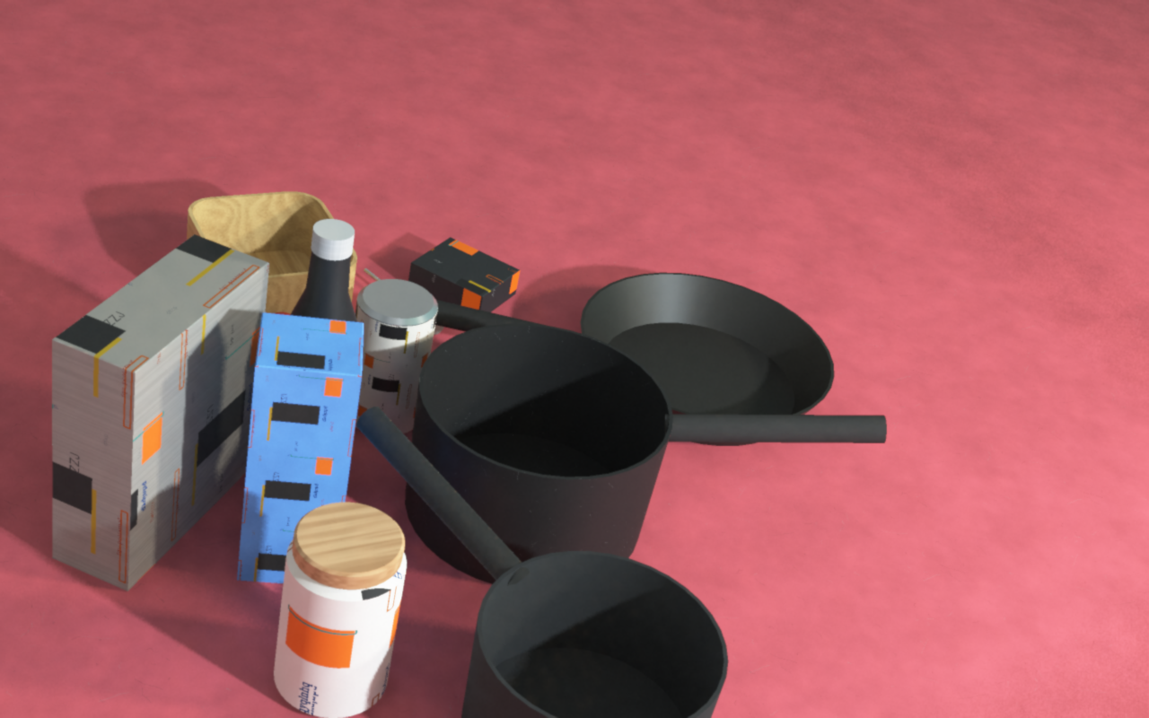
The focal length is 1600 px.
How far off is the box at (464, 275) from whoever took this picture?
A) 1.00 m B) 1.52 m C) 0.65 m

B) 1.52 m

How far off is the can at (394, 346) from whoever took this picture?
A) 0.40 m B) 1.29 m C) 0.88 m D) 0.59 m

B) 1.29 m

How far off is the pot at (565, 431) from whoever took this picture?
A) 2.87 m B) 1.37 m

B) 1.37 m

How far off is point (1101, 368) from whoever took this picture?
A) 1.66 m B) 1.00 m

A) 1.66 m

How far off is point (271, 365) from whoever took this picture?
A) 1.07 m B) 1.92 m

A) 1.07 m

How far off is point (837, 307) from whoever took this picture?
A) 2.97 m B) 5.32 m C) 1.66 m

C) 1.66 m

How far off is point (494, 655) from whoever took this picture?
A) 1.14 m B) 0.68 m

A) 1.14 m

